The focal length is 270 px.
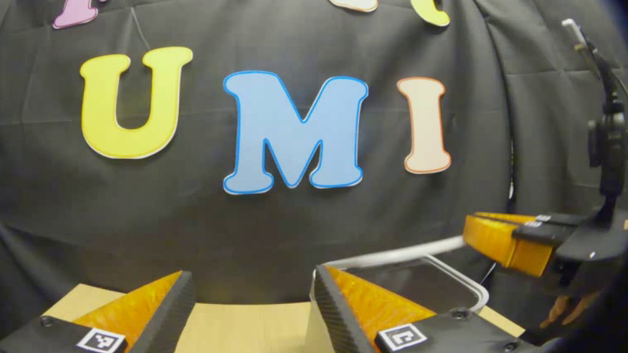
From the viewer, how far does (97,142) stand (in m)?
0.502

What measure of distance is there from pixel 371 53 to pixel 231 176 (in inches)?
21.23

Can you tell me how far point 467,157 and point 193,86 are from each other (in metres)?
0.871

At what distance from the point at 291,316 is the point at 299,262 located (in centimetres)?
19.1

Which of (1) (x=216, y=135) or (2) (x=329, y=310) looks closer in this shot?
(2) (x=329, y=310)

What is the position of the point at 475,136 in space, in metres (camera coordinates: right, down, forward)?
(0.578, -0.135, 0.800)

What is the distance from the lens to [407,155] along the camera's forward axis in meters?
0.733

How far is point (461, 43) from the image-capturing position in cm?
74.1

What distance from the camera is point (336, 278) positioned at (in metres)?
0.133

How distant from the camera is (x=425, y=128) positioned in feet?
2.369

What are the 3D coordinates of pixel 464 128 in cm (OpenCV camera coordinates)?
(51.8, -16.2, 78.4)

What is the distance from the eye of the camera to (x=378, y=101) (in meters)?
0.693

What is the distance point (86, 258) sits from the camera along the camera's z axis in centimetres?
52.7

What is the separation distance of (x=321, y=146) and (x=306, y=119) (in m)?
0.085

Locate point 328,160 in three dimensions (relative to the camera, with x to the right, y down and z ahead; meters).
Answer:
(0.037, -0.045, 0.666)

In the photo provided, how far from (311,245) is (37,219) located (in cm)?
83.3

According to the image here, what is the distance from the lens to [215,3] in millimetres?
538

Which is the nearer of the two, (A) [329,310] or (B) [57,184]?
(A) [329,310]

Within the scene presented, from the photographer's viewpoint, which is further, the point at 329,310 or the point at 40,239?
the point at 40,239

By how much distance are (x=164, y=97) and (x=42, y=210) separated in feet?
1.805

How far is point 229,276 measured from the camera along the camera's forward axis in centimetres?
64.6
